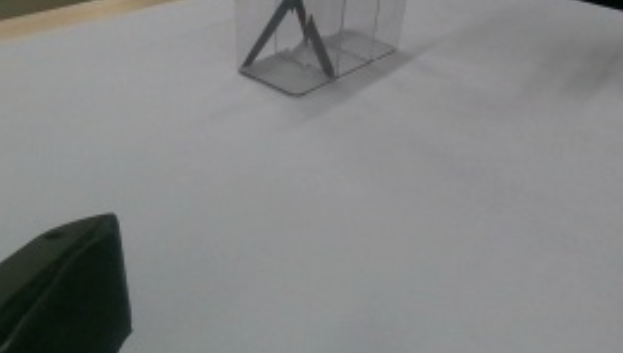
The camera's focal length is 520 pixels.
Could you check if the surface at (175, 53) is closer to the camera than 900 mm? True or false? True
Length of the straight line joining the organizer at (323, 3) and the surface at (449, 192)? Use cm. That's roughly 14.1 cm.
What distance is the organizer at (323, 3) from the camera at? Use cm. Approximately 32.2 cm.
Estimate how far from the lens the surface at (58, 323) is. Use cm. It's about 6.9 cm away.
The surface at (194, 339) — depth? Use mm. Depth: 188 mm.
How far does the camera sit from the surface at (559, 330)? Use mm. It's 201 mm away.
